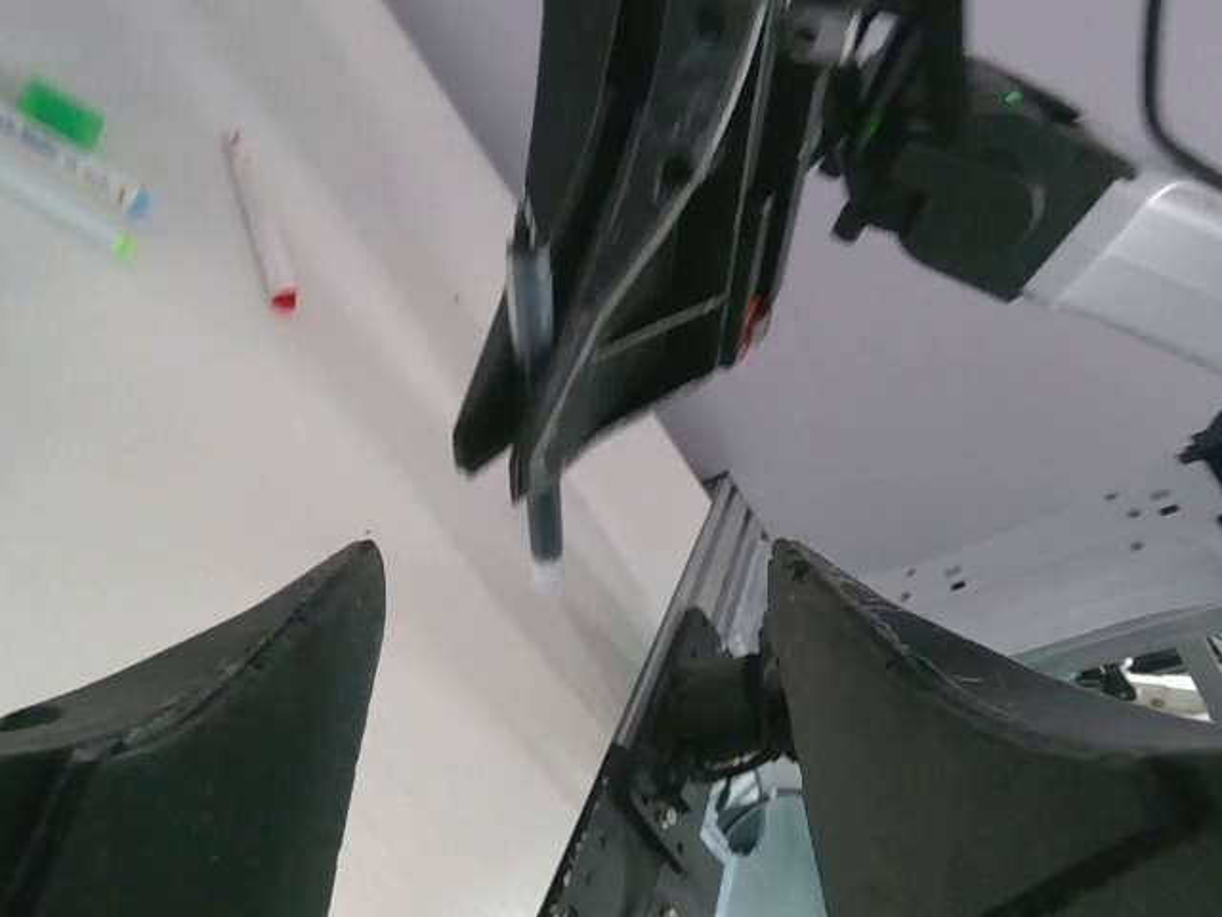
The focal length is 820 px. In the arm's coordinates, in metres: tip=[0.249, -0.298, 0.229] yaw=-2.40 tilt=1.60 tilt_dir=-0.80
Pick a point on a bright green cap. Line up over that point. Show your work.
Bright green cap: at (62, 113)
Going straight down, the gripper lands at: (46, 826)
Gap right in the image ≈ -0.117 m
Gap up in the image ≈ 0.272 m
Image right, in the arm's axes = (cos(yaw), sin(yaw)) = (cos(-2.40), sin(-2.40)) = (-0.737, -0.675)
Image up, in the arm's axes = (-sin(yaw), cos(yaw)) = (0.675, -0.737)
Move = gap right * image right + gap up * image up = -0.117 * (-0.737, -0.675) + 0.272 * (0.675, -0.737) = (0.270, -0.121) m
Target = tip + move = (0.249, -0.298) + (0.270, -0.121) = (0.519, -0.419) m
Distance to move = sqrt(0.270^2 + (-0.121)^2) = 0.296 m
Lined up already (within 0.02 m)? 0.296 >= 0.02, so no
